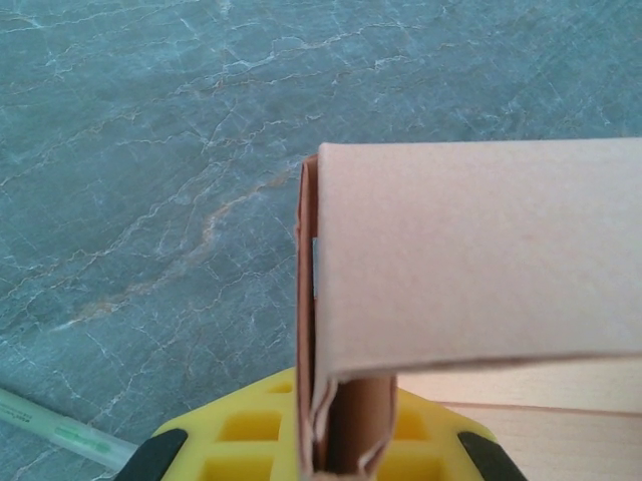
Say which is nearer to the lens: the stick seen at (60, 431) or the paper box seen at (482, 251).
The paper box is the nearer one.

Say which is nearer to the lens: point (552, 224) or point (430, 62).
Point (552, 224) is the nearer one.

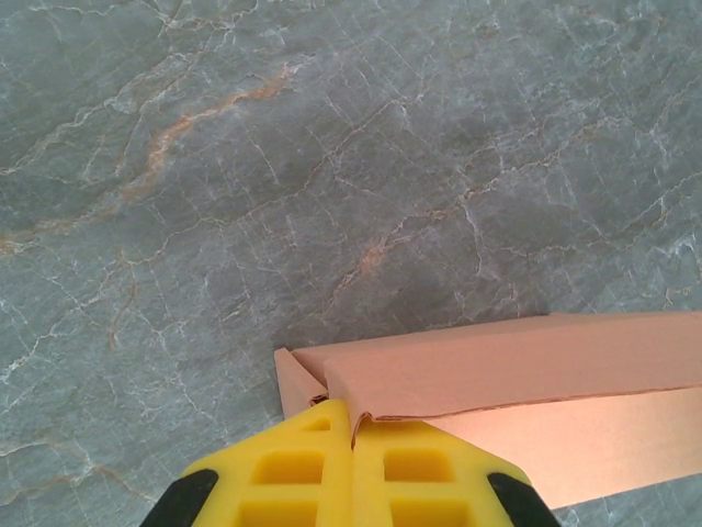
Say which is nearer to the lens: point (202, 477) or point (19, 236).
Point (202, 477) is the nearer one.

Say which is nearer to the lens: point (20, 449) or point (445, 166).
Point (20, 449) is the nearer one.

